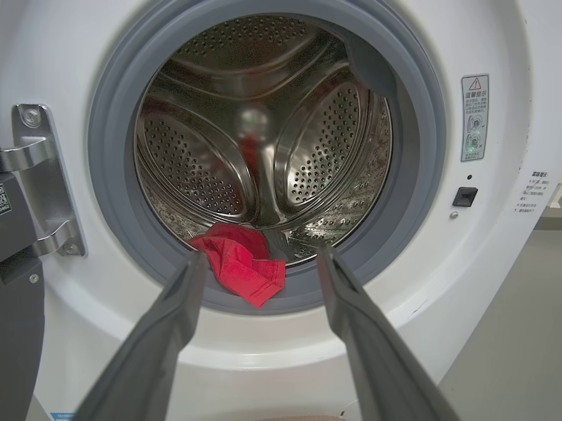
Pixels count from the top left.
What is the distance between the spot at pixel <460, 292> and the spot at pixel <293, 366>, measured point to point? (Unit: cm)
21.8 cm
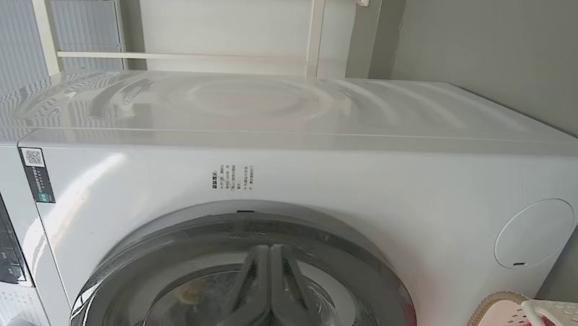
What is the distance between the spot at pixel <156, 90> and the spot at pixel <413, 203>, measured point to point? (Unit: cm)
40.2 cm
